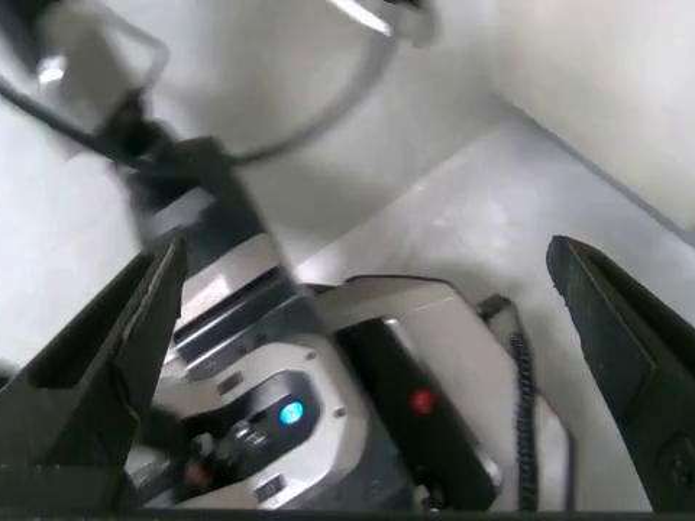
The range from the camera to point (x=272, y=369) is 0.49 m.
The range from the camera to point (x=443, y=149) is 0.97 m.
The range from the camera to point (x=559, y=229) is 0.84 m.
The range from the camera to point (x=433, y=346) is 0.73 m.
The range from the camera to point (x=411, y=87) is 0.83 m.
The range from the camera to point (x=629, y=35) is 0.51 m.
